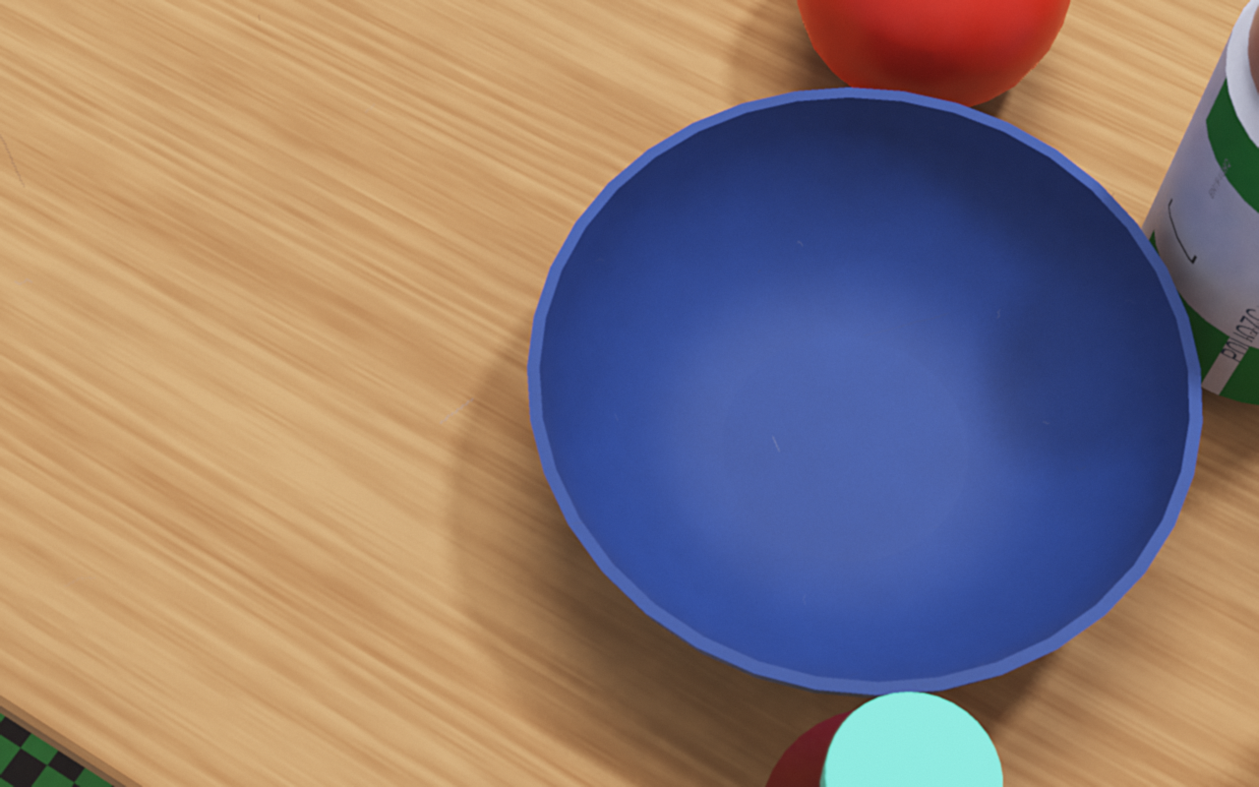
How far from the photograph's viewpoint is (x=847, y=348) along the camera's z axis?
50.8cm

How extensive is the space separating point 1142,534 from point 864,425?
0.274 feet

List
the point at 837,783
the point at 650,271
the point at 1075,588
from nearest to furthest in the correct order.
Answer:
1. the point at 837,783
2. the point at 1075,588
3. the point at 650,271

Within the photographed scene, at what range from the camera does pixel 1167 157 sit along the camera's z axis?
21.16 inches

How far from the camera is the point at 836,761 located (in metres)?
0.322

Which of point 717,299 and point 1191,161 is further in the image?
point 717,299

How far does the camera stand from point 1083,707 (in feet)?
1.540

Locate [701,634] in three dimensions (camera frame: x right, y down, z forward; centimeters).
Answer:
(1.7, 5.6, 44.2)

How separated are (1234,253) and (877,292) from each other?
0.100 meters

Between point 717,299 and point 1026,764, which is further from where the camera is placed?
point 717,299

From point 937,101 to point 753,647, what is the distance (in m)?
0.149

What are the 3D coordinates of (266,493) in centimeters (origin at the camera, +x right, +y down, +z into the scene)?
(-9.6, 2.6, 49.6)

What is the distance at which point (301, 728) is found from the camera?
469 millimetres

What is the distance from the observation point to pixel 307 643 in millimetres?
479

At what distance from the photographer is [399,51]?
556 mm

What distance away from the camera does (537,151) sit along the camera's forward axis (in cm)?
54.1

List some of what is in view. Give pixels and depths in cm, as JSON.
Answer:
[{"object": "bowl", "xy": [865, 392], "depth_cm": 50.3}]

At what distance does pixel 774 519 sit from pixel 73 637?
0.595 feet
